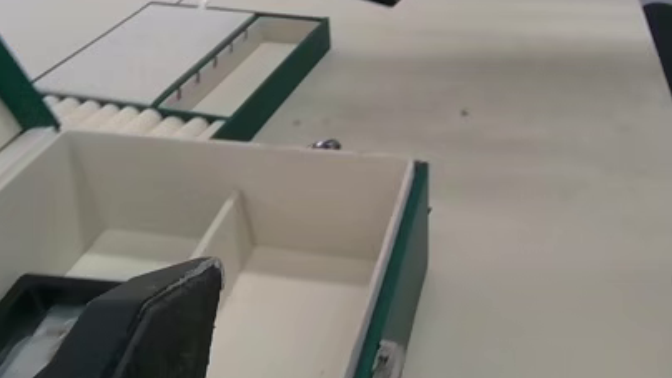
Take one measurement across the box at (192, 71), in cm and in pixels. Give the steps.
Physical size ≈ 15.8 cm
Edge pixels: (64, 61), (299, 80)
Size in pixels = √((299 − 64)² + (80 − 61)²) = 236 px
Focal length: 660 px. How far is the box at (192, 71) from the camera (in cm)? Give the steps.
Distance from the camera = focal length × physical size ÷ size in pixels = 660 × 15.8 ÷ 236 = 44.2 cm
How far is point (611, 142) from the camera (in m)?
0.37
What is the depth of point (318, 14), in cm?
53.3
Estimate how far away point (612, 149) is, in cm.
36.2
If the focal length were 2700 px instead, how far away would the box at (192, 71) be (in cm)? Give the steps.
Distance from the camera = focal length × physical size ÷ size in pixels = 2700 × 15.8 ÷ 236 = 180.8 cm
